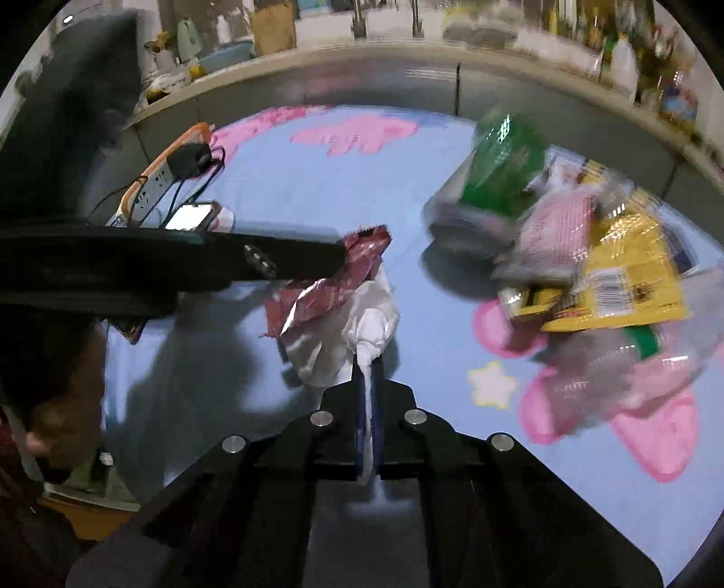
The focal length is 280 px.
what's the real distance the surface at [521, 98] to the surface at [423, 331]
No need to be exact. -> About 662 mm, straight-line.
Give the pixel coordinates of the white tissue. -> [362, 329]
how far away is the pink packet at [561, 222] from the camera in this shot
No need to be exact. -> Estimated at 123 mm.
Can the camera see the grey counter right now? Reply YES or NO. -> YES.
